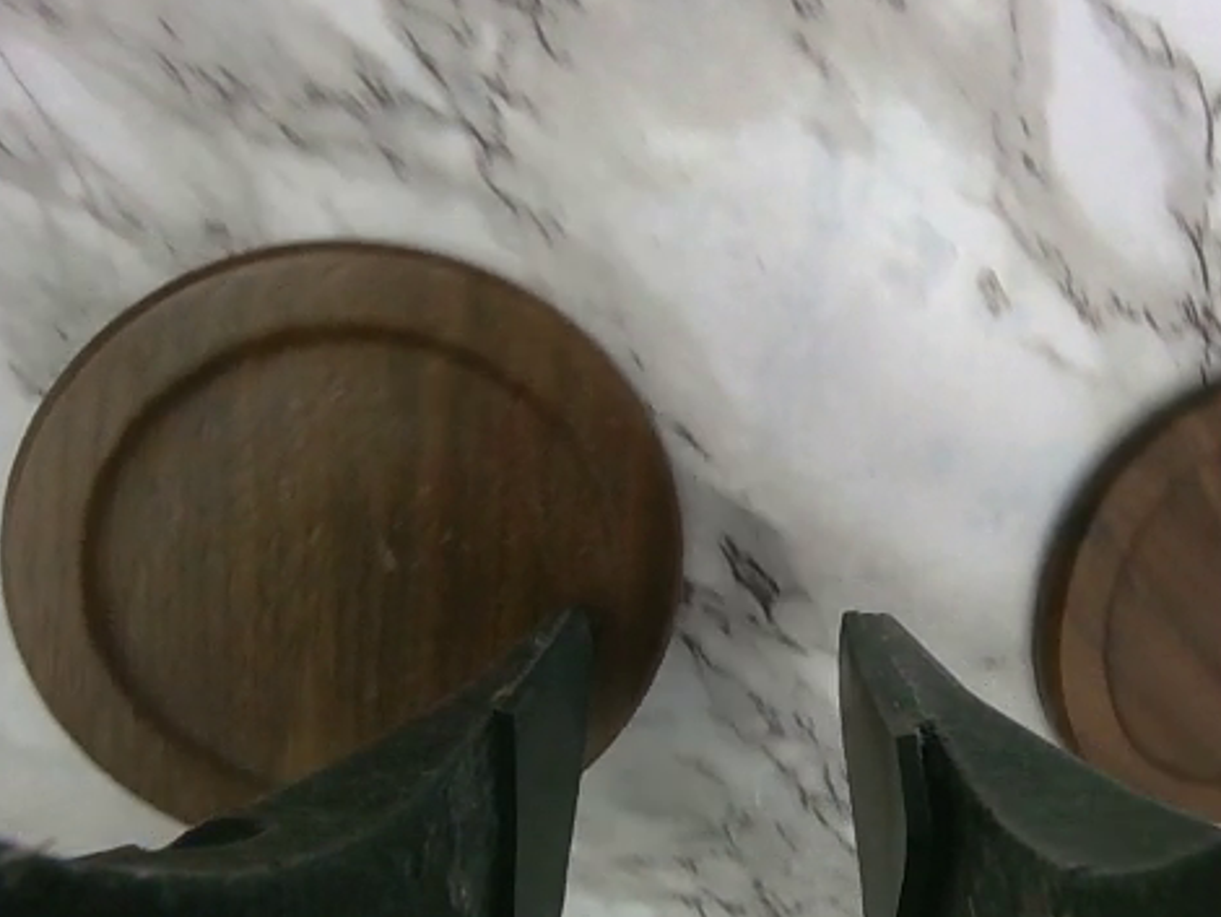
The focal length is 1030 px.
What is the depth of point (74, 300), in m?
0.131
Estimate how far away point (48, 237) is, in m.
0.129
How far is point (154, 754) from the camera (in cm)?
14.3
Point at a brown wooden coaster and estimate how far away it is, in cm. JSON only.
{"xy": [336, 466], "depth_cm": 14.1}
